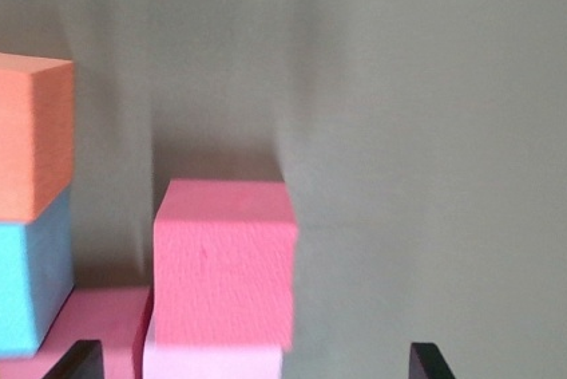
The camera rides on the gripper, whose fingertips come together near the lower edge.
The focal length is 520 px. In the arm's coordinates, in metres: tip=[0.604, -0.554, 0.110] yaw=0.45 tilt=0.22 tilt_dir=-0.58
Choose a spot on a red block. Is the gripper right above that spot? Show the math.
Red block: pixel (223, 233)
Where the gripper would land: (249, 294)
Offset right in the image ≈ -0.009 m
Offset up in the image ≈ 0.027 m
Image right, in the arm's axes = (cos(yaw), sin(yaw)) = (cos(0.45), sin(0.45)) = (0.900, 0.435)
Image up, in the arm's axes = (-sin(yaw), cos(yaw)) = (-0.435, 0.900)
Move = offset right · image right + offset up · image up = -0.009 · (0.900, 0.435) + 0.027 · (-0.435, 0.900) = (-0.020, 0.020) m
Target = tip + move = (0.604, -0.554) + (-0.020, 0.020) = (0.584, -0.534) m
Distance to move = √((-0.020)² + 0.020²) = 0.028 m
Lined up (within 0.02 m)? 0.028 ≥ 0.02, so no
